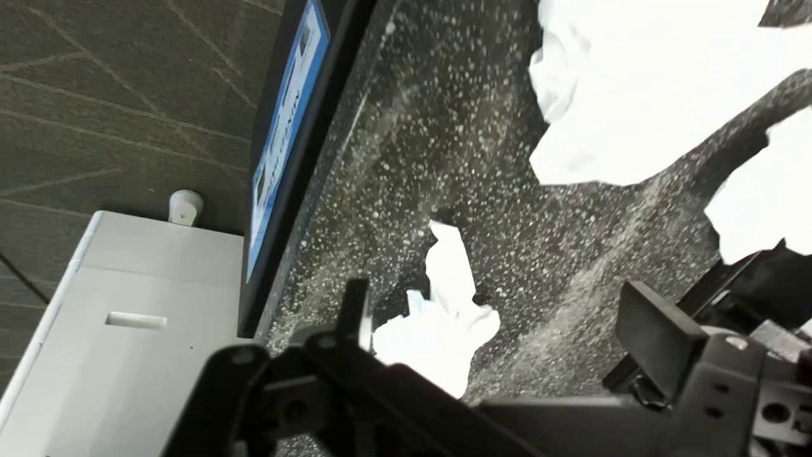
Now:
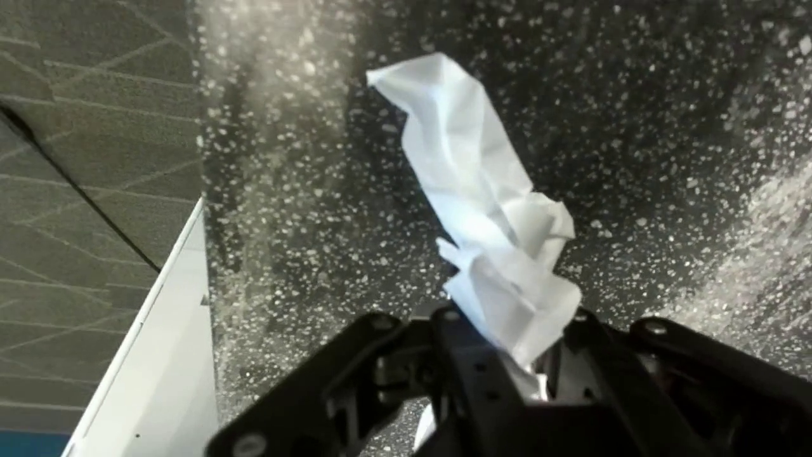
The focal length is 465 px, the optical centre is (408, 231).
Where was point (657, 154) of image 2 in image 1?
[535, 257]
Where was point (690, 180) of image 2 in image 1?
[549, 269]
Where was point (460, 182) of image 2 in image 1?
[451, 276]
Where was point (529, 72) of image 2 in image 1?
[482, 221]
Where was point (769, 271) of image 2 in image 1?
[583, 313]
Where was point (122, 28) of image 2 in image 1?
[29, 36]
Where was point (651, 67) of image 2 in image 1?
[535, 222]
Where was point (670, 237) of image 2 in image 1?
[538, 296]
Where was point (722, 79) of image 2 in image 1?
[564, 228]
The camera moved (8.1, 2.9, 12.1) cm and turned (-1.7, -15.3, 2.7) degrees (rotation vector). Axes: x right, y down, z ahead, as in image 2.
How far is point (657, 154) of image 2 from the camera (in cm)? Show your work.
In image 1: (535, 257)
Lens distortion: small
Without the rotation = (535, 257) rotated by (1.7, 15.3, -2.7) degrees = (683, 235)
Shift in y = 235 − 154 = 81 px
Pixels from centre = 235 − 231 = 4 px
Depth = (focal length × move down − pixels from centre × move ahead) ÷ shift = (465 × 2.9 − 4 × 12.1) ÷ 81 = (1348.5 − 48.4) ÷ 81 = 1300.1 ÷ 81 = 16.1 cm
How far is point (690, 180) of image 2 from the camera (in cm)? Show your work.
In image 1: (549, 269)
Lens distortion: small
Without the rotation = (549, 269) rotated by (1.7, 15.3, -2.7) degrees = (702, 248)
Shift in y = 248 − 180 = 68 px
Pixels from centre = 248 − 231 = 17 px
Depth = (focal length × move down − pixels from centre × move ahead) ÷ shift = (465 × 2.9 − 17 × 12.1) ÷ 68 = (1348.5 − 205.7) ÷ 68 = 1142.8 ÷ 68 = 16.8 cm
